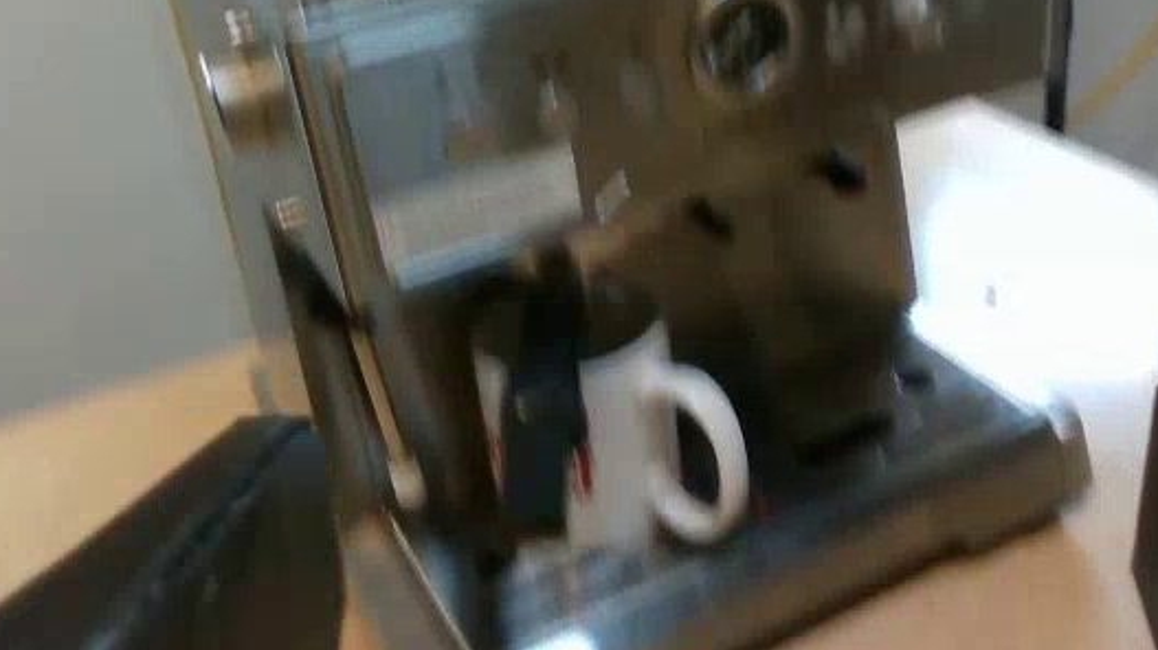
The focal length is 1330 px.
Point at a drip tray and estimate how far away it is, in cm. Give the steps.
Position in the image: (967, 468)
Edges: (438, 646), (1062, 414)
Span in pixels = sqrt((1062 - 438)^2 + (646 - 414)^2) = 666 px
True span ≈ 29.3 cm
Depth = focal length * true span / span in pixels = 1330 * 29.3 / 666 = 58.5 cm
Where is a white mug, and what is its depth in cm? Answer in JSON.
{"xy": [625, 490], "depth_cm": 53.9}
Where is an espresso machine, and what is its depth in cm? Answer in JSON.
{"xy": [620, 31], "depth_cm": 43.3}
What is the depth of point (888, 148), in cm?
66.6
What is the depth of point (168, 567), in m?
0.088
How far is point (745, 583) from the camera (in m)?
0.539
